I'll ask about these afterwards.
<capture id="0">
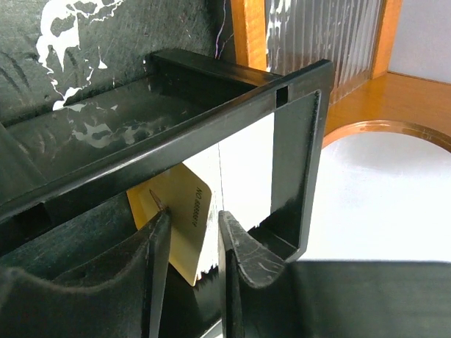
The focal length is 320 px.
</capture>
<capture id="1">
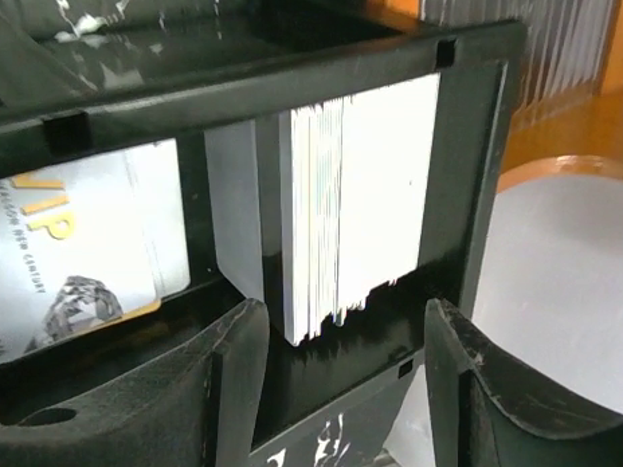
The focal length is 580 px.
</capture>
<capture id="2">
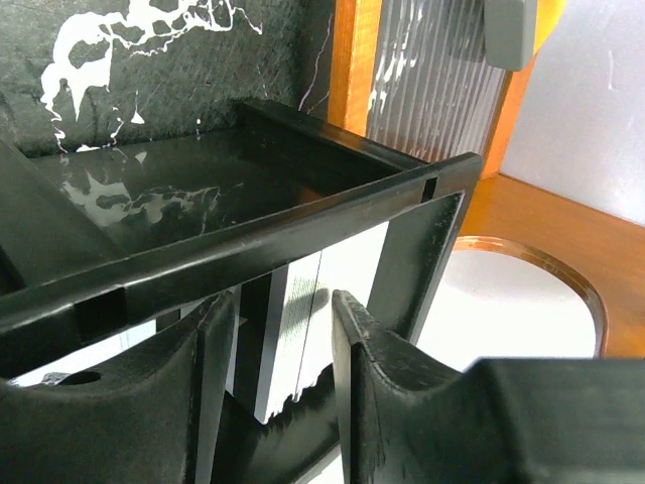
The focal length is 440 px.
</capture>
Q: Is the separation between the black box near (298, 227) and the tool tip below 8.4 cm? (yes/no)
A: Yes.
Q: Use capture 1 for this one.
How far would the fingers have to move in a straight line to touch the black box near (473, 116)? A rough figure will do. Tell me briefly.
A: My estimate: 8 cm.
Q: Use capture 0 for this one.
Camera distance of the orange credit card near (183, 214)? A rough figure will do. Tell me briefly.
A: Roughly 14 cm from the viewpoint.
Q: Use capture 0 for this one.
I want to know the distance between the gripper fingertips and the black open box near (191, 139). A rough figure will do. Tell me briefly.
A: Looks like 6 cm.
